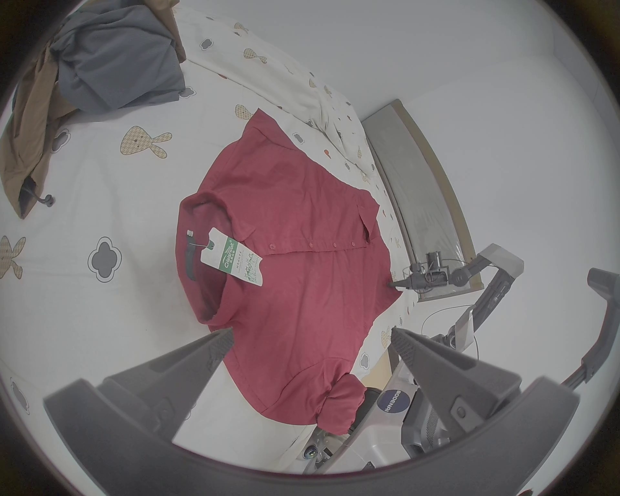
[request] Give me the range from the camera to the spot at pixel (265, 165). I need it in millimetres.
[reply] 277 mm
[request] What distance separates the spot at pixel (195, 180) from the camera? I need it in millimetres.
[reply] 215 mm
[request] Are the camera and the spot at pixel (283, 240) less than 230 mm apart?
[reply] No
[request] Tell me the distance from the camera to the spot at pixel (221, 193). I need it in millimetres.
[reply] 233 mm
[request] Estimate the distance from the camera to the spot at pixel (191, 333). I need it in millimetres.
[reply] 161 mm
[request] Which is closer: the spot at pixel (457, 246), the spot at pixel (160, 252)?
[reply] The spot at pixel (160, 252)
